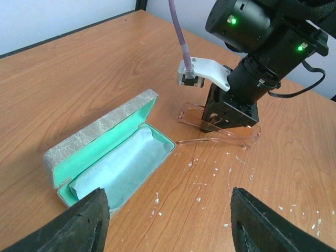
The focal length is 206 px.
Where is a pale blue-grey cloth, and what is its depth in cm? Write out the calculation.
Pixel: (123, 169)
Edge pixels: (107, 153), (139, 185)
Apparent span = √((139 − 107)² + (185 − 153)²) = 45 px
Actual span ≈ 5.9 cm
Distance = focal length × actual span / apparent span = 206 × 5.9 / 45 = 27.0 cm
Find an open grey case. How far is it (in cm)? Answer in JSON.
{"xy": [99, 137], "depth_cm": 22.4}
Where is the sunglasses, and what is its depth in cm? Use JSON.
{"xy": [226, 138], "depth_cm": 37.9}
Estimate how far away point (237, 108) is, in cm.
28.2
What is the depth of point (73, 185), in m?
0.229
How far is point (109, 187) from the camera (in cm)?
25.3
